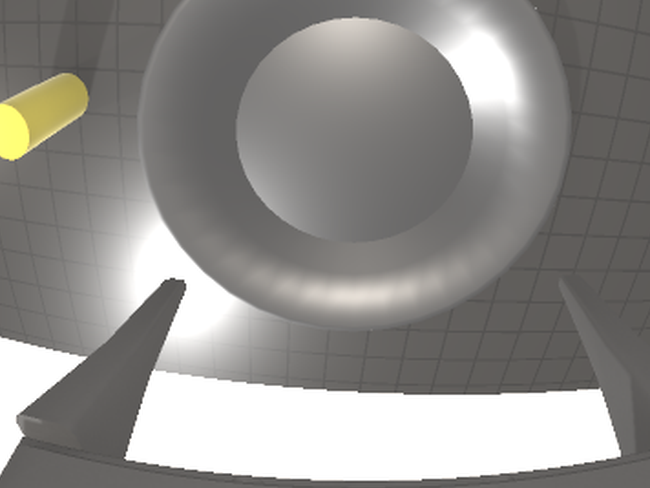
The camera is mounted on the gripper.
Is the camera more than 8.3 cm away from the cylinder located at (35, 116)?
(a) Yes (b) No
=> (a)
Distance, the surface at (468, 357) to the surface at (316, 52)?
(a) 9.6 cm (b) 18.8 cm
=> (b)
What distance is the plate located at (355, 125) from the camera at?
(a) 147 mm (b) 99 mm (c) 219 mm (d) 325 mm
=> (c)
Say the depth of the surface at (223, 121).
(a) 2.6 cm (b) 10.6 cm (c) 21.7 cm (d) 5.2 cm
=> (c)
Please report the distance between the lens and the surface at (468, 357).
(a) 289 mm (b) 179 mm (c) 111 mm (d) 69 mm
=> (a)
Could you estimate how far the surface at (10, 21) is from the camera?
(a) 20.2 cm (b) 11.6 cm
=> (a)
